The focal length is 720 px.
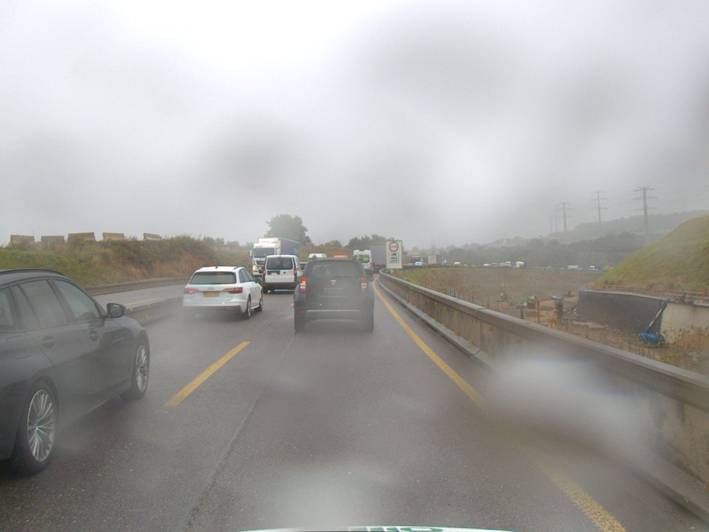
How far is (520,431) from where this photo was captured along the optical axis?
275 inches

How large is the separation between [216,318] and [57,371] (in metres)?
13.6

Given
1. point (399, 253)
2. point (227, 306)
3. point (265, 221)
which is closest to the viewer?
point (265, 221)

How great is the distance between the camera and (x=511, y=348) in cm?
915

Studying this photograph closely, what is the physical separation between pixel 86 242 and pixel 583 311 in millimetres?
64575

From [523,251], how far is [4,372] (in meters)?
5.99

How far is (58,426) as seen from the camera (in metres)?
4.80

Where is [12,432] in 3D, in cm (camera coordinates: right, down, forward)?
(-209, 97, 437)

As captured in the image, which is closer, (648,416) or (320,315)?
(648,416)

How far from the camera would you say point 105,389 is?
668 cm

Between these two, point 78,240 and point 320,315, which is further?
point 78,240

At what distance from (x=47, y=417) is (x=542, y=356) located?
15.6 ft

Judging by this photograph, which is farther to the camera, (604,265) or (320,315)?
(320,315)

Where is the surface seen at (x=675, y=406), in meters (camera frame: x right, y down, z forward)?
(2.13, 0.89, 4.77)

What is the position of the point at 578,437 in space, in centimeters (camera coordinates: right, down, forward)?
(197, 144, 631)

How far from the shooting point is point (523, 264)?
28.6 ft

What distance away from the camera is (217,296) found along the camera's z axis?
1871 centimetres

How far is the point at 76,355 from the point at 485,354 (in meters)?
6.15

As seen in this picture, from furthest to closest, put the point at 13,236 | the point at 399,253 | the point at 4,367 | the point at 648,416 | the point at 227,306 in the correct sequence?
1. the point at 13,236
2. the point at 399,253
3. the point at 227,306
4. the point at 648,416
5. the point at 4,367

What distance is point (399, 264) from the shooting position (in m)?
52.9

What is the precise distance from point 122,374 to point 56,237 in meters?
62.4

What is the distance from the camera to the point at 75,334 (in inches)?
236

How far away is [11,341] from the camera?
4.79m
